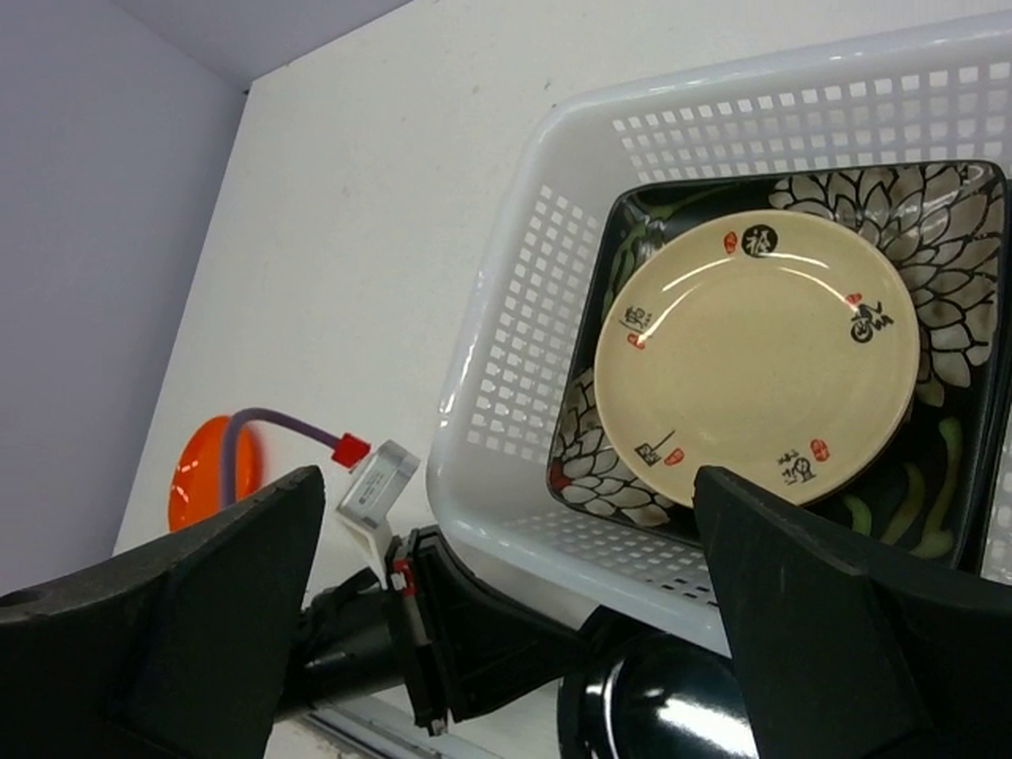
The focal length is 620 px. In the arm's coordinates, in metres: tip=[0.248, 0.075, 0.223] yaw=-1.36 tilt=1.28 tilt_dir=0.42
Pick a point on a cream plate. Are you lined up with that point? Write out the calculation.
Cream plate: pixel (756, 351)
Where the gripper would land if it went straight down: (769, 554)
Gap right in the picture ≈ 0.024 m, after correcting for the viewing angle (in raw pixels, the point is left of the landing spot)
Gap up in the picture ≈ 0.091 m
Picture right, in the arm's axes = (cos(yaw), sin(yaw)) = (cos(-1.36), sin(-1.36)) = (0.209, -0.978)
Picture up, in the arm's axes = (-sin(yaw), cos(yaw)) = (0.978, 0.209)
Move = gap right · picture right + gap up · picture up = 0.024 · (0.209, -0.978) + 0.091 · (0.978, 0.209) = (0.094, -0.004) m
Goal = tip + move = (0.248, 0.075) + (0.094, -0.004) = (0.342, 0.071) m
Length of the move = √(0.094² + (-0.004)²) = 0.094 m
Lined up (within 0.02 m)? 0.094 ≥ 0.02, so no
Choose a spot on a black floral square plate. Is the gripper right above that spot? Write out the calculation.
Black floral square plate: pixel (936, 217)
Where the gripper would land if it went straight down: (769, 554)
Gap right in the picture ≈ 0.108 m
Gap up in the picture ≈ 0.134 m
Picture right, in the arm's axes = (cos(yaw), sin(yaw)) = (cos(-1.36), sin(-1.36)) = (0.209, -0.978)
Picture up, in the arm's axes = (-sin(yaw), cos(yaw)) = (0.978, 0.209)
Move = gap right · picture right + gap up · picture up = 0.108 · (0.209, -0.978) + 0.134 · (0.978, 0.209) = (0.154, -0.078) m
Goal = tip + move = (0.248, 0.075) + (0.154, -0.078) = (0.402, -0.003) m
Length of the move = √(0.154² + (-0.078)²) = 0.173 m
Lined up (within 0.02 m)? 0.173 ≥ 0.02, so no
